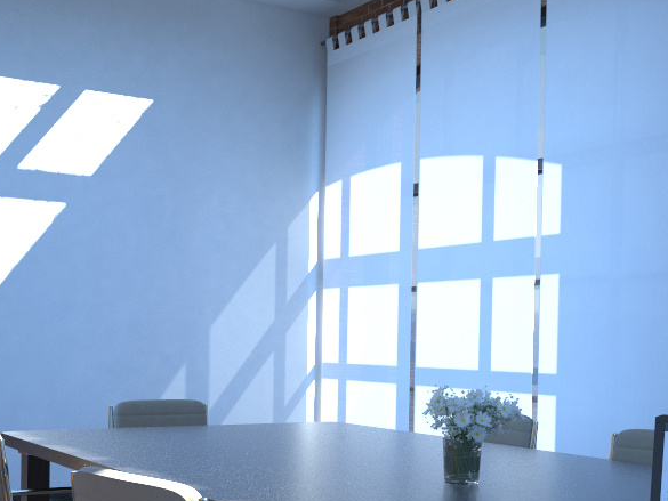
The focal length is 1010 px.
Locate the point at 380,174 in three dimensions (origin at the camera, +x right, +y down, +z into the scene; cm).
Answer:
(36, -59, 798)

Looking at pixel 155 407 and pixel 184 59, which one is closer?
pixel 155 407

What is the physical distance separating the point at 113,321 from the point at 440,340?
2.47m

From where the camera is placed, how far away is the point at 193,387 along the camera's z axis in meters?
7.95

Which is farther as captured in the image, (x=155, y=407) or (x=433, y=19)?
(x=433, y=19)

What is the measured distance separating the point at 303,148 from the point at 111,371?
8.23 ft

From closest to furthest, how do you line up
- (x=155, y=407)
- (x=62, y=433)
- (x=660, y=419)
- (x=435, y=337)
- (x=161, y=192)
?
(x=660, y=419) < (x=62, y=433) < (x=155, y=407) < (x=435, y=337) < (x=161, y=192)

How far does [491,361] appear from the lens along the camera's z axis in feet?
22.2

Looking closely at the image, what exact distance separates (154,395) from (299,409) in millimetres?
1329

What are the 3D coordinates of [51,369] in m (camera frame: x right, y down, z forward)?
(-2.07, 0.87, 7.34)

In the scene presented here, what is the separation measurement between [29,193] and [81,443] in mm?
3736

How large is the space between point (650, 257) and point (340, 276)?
10.3 feet

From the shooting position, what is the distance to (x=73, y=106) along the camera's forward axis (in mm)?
7592

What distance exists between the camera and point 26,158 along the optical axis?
7.37 metres

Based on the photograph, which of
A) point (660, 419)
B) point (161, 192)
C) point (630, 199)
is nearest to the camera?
point (660, 419)

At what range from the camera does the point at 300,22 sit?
874cm

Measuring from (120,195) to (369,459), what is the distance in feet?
15.1

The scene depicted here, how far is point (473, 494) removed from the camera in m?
2.84

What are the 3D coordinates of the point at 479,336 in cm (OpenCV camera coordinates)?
(99, 58, 689)

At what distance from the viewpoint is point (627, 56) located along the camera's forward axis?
6.02m

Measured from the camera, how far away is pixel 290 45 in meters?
8.67

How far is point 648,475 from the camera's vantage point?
3371mm

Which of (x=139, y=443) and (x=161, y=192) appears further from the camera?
(x=161, y=192)
